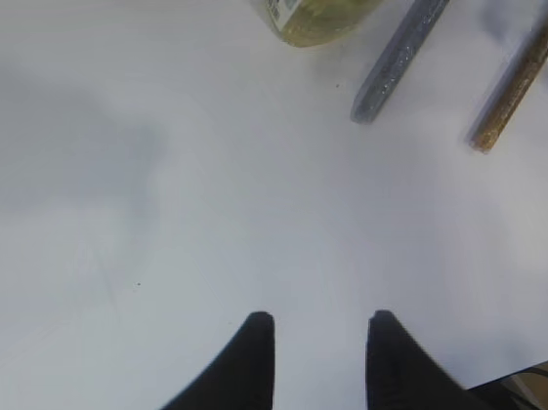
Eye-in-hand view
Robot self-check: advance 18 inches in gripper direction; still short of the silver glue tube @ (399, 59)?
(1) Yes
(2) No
(2)
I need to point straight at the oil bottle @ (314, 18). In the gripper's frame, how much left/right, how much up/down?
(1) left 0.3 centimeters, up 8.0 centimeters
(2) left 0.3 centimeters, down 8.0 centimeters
(1)
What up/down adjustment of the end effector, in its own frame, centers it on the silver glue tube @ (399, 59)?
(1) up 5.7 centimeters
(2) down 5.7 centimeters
(1)
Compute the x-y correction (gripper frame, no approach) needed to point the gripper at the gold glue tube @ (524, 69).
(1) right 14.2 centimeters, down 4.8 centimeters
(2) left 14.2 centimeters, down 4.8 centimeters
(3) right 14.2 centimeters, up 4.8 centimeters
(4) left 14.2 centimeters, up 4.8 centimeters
(3)
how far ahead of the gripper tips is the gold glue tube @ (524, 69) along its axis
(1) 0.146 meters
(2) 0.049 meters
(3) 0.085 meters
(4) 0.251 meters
(4)
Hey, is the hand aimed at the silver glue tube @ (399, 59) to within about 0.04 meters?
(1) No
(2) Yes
(1)
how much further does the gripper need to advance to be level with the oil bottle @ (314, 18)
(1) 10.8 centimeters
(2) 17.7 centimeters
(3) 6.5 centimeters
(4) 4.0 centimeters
(2)
